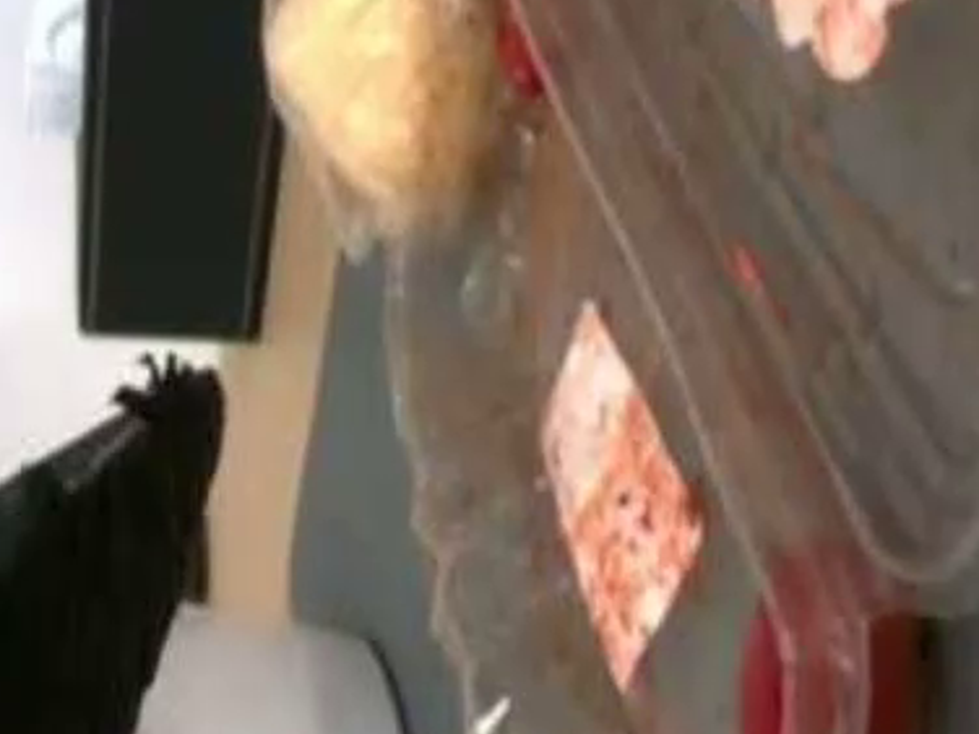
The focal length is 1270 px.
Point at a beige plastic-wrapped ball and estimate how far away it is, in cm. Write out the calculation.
Location: (381, 29)
Endpoints: (265, 47), (493, 25)
Apparent size = sqrt((493 - 265)^2 + (47 - 25)^2) = 229 px
Actual size: about 6.1 cm
Depth = focal length * actual size / apparent size = 1270 * 6.1 / 229 = 33.8 cm
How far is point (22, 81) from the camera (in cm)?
73.2
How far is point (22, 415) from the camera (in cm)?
84.6
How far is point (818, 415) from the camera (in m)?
0.206
